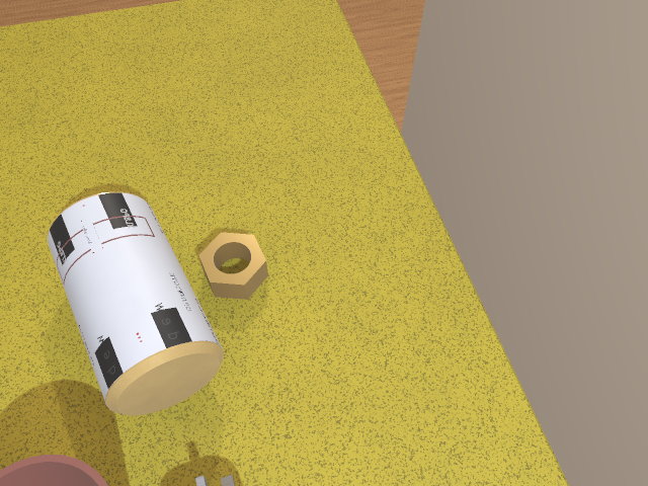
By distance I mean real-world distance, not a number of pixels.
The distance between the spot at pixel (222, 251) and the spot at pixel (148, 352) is 10.8 centimeters.
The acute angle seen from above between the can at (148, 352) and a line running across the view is 60°.
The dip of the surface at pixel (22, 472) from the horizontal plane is 80°.
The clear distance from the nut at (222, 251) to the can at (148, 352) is 1.4 centimeters.
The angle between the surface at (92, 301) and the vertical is 58°.
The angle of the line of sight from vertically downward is 33°.
